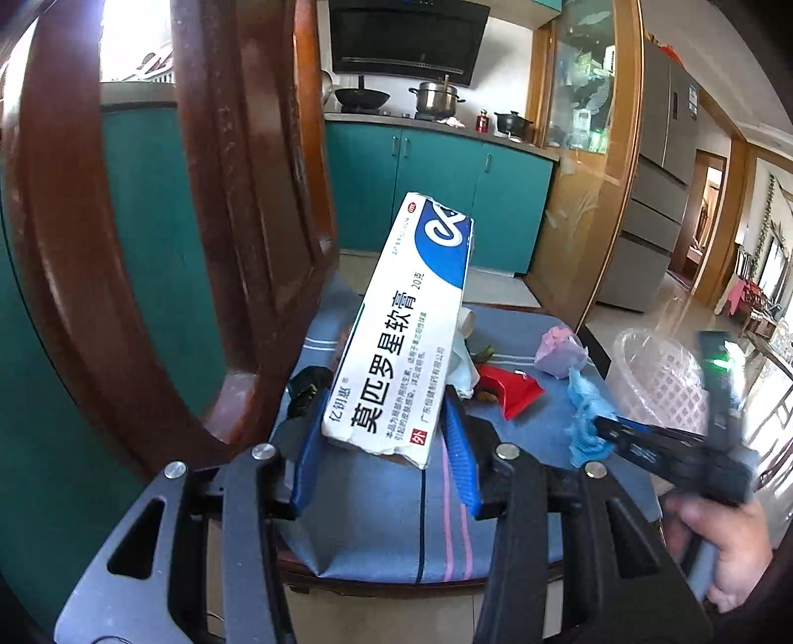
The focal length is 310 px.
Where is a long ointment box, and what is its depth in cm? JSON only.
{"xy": [402, 331], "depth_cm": 11.8}
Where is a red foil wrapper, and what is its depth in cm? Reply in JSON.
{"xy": [512, 392], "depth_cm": 29.7}
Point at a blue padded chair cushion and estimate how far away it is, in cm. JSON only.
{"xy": [387, 501], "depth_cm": 22.1}
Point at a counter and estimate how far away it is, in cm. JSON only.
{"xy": [377, 118], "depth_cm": 127.4}
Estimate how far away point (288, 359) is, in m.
0.252
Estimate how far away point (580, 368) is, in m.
0.342
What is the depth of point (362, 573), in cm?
15.9
